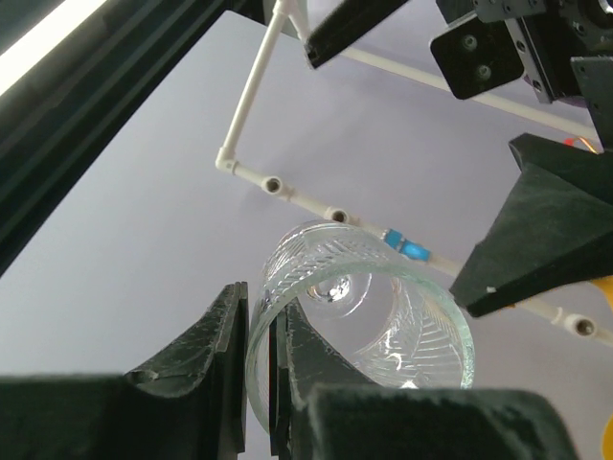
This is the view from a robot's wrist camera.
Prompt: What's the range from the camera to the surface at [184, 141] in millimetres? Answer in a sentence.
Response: From the lens, the surface at [184, 141] is about 974 millimeters away.

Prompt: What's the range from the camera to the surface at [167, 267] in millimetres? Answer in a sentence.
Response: From the lens, the surface at [167, 267] is about 853 millimeters away.

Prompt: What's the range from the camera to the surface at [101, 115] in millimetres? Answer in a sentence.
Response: From the lens, the surface at [101, 115] is about 2176 millimeters away.

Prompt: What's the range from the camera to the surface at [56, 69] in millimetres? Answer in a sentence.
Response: From the lens, the surface at [56, 69] is about 2008 millimeters away.

